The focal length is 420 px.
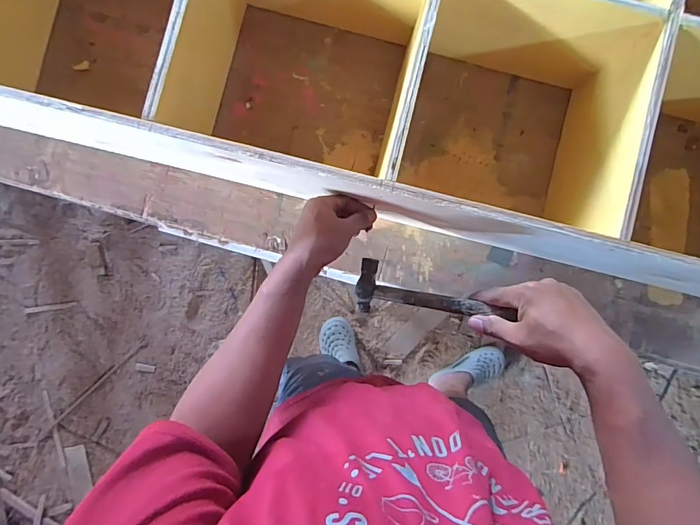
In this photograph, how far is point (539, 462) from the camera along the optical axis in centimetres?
153.4

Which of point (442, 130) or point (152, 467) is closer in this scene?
point (152, 467)

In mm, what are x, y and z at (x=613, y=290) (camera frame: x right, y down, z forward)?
(449, 47, 718)

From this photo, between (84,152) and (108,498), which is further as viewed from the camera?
(84,152)

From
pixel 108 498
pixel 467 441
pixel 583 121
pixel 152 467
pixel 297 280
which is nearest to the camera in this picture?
pixel 108 498

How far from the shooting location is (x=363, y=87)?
0.71 metres

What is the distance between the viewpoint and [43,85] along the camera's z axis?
65.6cm

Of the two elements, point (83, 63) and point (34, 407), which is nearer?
point (83, 63)

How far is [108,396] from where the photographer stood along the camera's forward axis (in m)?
1.46

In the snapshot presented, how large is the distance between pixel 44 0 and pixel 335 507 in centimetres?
82.8

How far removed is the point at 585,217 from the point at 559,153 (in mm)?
180

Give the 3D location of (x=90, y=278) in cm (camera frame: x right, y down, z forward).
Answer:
(-92.2, 5.8, 145.6)

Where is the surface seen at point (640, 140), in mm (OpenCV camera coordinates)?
(356, -150, 517)

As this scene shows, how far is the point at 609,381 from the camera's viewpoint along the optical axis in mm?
398

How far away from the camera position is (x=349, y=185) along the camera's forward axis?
50.5cm

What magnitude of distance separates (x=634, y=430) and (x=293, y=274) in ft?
1.21

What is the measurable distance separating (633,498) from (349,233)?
0.40 m

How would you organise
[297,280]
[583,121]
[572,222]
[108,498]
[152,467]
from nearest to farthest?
1. [108,498]
2. [152,467]
3. [297,280]
4. [572,222]
5. [583,121]

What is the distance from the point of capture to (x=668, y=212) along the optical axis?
28.64 inches

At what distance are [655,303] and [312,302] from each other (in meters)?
1.02

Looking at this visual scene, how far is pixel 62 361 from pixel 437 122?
59.13 inches

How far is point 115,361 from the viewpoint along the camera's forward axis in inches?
57.51

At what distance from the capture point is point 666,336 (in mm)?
724
